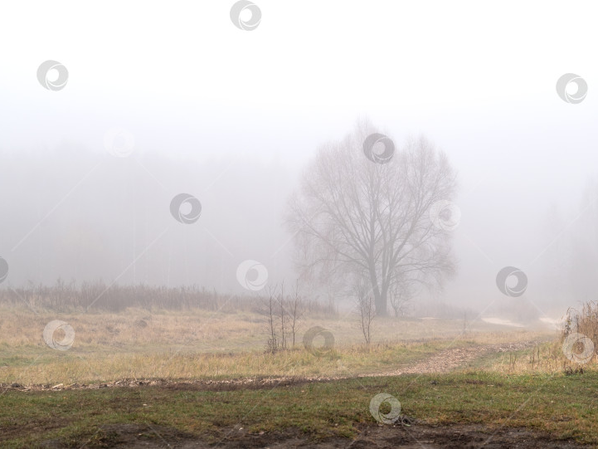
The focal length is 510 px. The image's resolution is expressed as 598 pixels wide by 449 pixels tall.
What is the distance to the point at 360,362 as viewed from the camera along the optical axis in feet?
54.4

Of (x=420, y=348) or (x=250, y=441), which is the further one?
(x=420, y=348)

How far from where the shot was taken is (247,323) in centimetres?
3019

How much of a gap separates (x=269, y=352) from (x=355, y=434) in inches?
442

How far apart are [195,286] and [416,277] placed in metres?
17.8

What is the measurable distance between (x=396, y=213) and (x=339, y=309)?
9821 mm

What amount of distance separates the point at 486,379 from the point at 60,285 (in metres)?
28.6

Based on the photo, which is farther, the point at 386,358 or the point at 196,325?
the point at 196,325

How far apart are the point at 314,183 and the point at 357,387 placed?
98.3 ft

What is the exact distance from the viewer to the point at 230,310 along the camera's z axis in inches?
1353

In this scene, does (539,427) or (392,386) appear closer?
(539,427)

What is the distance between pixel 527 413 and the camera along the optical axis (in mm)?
7832

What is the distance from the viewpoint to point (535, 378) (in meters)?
11.3

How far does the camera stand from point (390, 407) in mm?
8248

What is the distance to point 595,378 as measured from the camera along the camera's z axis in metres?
11.0

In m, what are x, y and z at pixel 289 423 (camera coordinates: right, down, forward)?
(-0.14, 2.91, 7.39)

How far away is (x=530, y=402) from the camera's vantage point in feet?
28.6

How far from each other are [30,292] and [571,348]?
1135 inches

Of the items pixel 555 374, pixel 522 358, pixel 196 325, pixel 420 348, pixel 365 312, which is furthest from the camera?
pixel 365 312

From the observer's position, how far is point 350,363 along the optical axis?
1639 cm

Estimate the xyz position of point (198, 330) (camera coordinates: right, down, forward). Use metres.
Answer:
(-5.28, 5.60, 26.69)

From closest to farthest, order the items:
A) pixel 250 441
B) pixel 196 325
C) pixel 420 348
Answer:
pixel 250 441
pixel 420 348
pixel 196 325

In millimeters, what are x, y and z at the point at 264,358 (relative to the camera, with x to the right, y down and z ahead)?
(-1145, 4398, 16672)
